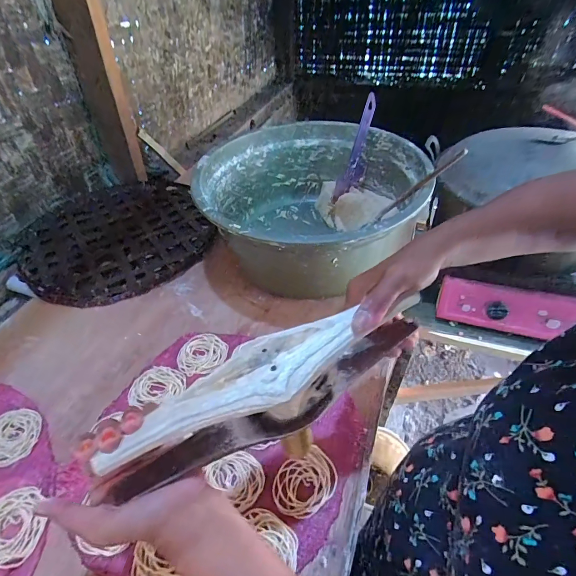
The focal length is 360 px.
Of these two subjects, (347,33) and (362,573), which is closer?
(362,573)

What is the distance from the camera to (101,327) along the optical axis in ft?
1.970

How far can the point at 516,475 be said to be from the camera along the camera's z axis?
261 millimetres

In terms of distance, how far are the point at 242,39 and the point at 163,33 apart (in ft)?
1.793

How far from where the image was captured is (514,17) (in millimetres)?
1397

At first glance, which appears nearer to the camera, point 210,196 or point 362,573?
point 362,573

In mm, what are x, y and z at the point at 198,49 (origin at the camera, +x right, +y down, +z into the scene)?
(-318, -850, 1272)

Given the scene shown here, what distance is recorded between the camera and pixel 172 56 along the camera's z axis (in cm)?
116.0

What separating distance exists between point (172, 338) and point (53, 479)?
0.238 meters

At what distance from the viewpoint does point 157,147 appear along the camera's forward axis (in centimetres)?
105.5

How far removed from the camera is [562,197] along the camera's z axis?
0.364 meters

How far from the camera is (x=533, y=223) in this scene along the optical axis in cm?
36.6

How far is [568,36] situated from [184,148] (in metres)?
1.678

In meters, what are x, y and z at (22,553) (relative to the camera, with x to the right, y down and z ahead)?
(-0.275, 0.276, 0.370)

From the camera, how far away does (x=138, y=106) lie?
106.8 cm

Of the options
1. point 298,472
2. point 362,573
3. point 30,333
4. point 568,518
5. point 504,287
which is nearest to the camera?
point 568,518

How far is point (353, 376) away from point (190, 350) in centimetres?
30.2

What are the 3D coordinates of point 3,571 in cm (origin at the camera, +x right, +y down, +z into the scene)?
(-28.7, 28.6, 36.0)

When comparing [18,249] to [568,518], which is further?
[18,249]

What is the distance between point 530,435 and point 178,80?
1.385 m

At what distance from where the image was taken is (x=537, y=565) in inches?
8.74

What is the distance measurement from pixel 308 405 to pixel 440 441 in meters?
0.193

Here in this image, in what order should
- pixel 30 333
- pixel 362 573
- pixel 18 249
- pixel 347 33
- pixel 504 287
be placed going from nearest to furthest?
pixel 362 573, pixel 30 333, pixel 18 249, pixel 504 287, pixel 347 33
